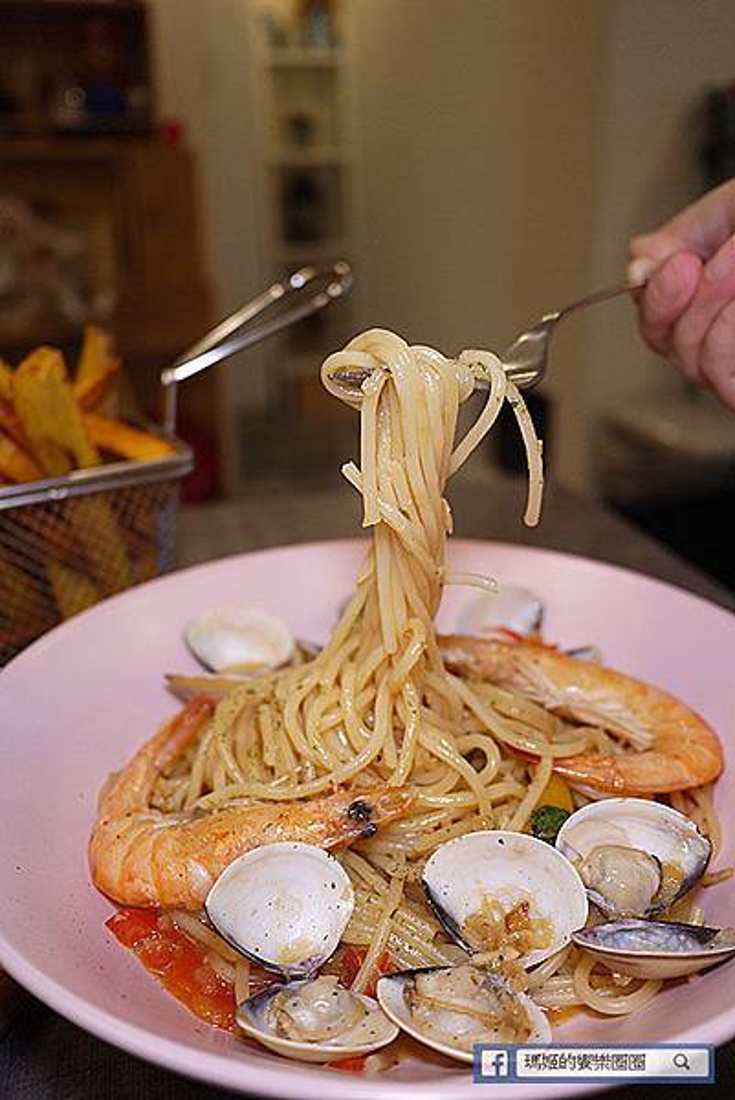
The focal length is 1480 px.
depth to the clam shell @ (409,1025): 37.2 cm
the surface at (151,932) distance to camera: 42.2 cm
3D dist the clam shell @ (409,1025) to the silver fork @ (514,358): 23.9 cm
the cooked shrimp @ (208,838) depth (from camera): 42.8 cm
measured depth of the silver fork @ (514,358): 51.5 cm
